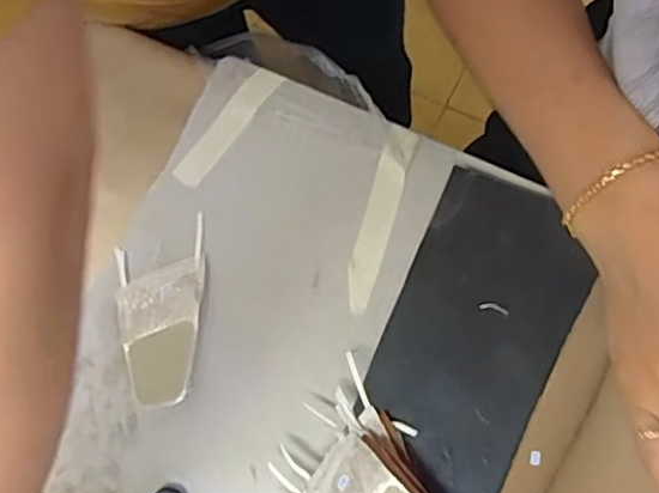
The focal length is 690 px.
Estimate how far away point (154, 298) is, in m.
0.44
